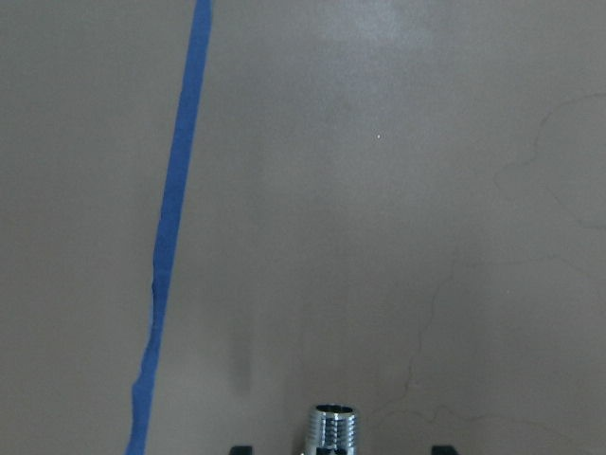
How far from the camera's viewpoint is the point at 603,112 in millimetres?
223

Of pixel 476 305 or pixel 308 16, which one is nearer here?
pixel 476 305

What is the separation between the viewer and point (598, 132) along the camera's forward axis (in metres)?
0.22

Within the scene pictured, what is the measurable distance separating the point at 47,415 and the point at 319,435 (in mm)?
126

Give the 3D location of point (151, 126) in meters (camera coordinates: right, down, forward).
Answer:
(-0.075, -0.050, 0.218)

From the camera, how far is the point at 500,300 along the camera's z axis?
20.8 cm

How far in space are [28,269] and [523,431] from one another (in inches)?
9.54

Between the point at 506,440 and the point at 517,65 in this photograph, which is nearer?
the point at 506,440

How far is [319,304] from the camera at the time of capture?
206 millimetres

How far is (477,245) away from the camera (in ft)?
0.69

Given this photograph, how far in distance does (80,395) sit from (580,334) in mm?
235

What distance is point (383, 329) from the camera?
0.20 meters

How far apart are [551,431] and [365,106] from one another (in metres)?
0.18

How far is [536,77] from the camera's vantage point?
0.739 feet

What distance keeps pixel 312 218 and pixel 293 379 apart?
7.6 centimetres

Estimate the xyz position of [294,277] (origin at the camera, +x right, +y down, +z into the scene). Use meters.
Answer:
(-0.004, 0.024, 0.208)

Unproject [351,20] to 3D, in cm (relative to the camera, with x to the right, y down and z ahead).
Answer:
(2.5, -10.7, 22.8)

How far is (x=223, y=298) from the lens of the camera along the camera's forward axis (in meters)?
0.21

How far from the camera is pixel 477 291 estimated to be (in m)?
0.21

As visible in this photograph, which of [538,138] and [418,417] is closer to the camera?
[418,417]

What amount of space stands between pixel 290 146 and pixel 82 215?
10.6 cm
